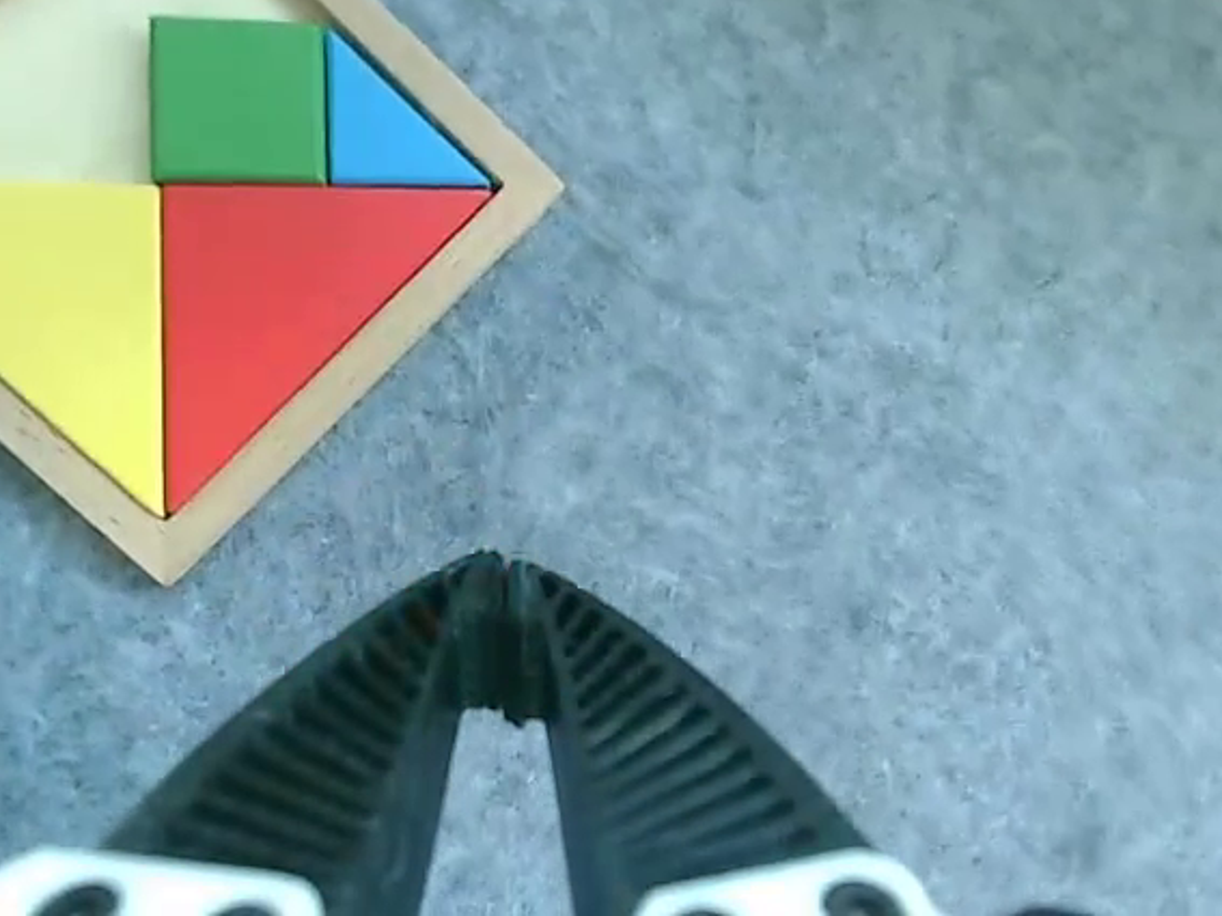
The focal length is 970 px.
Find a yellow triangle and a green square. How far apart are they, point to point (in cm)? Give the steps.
Yellow triangle: pixel (37, 274), depth: about 19.1 cm
Green square: pixel (238, 117), depth: about 20.1 cm
Gap across the image: about 4.9 cm
Depth gap = 20.1 - 19.1 = 1.0 cm
Straight-line distance = sqrt(gap across the image^2 + depth gap^2) = sqrt(4.9^2 + 1.0^2) = 5.0 cm
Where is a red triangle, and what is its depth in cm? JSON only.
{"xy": [276, 270], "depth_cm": 20.0}
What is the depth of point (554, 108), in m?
0.225
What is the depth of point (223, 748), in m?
0.088
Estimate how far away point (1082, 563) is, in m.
0.240
